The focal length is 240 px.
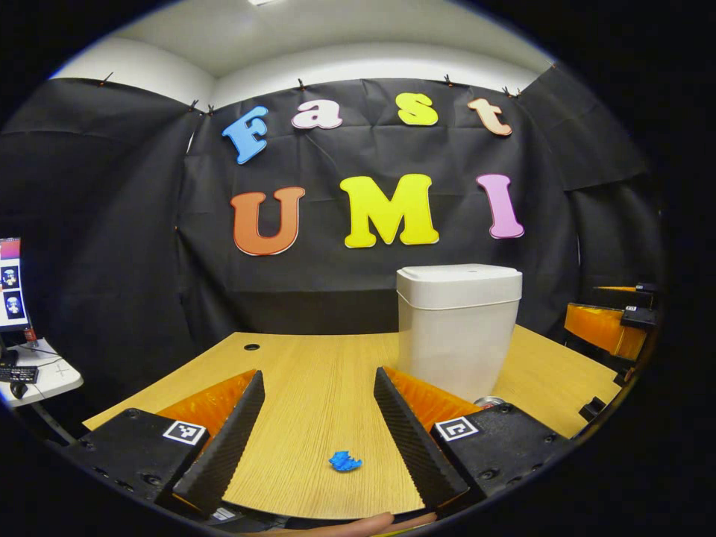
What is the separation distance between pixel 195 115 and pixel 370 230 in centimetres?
127.2

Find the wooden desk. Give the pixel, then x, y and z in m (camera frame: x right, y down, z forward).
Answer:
(294, 358), at (-0.166, 0.277, 0.585)

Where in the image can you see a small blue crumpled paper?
(344, 462)

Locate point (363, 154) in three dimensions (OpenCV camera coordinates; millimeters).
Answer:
(37, -503, 839)

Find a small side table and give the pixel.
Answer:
[45, 377]

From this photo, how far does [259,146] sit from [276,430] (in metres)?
1.144

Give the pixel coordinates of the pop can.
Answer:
(489, 401)

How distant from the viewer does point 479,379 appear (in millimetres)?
315

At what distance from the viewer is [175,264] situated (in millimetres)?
815

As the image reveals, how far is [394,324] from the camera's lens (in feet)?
2.618

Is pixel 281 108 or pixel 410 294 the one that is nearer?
pixel 410 294

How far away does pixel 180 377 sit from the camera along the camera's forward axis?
0.394m

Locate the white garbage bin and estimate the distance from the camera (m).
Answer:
(458, 329), 0.305 m

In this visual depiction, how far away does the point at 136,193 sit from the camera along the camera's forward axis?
2.019 ft

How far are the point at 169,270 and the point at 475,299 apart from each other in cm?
107.0

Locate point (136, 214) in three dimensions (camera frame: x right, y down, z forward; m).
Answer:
(-0.872, -0.262, 0.621)

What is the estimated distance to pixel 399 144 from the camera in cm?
83.0

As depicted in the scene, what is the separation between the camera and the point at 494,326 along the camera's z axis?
0.999 ft

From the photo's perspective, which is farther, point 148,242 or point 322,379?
point 148,242

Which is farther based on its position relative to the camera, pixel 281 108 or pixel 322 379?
pixel 281 108

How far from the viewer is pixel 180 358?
744mm

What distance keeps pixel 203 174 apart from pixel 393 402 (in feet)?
3.908
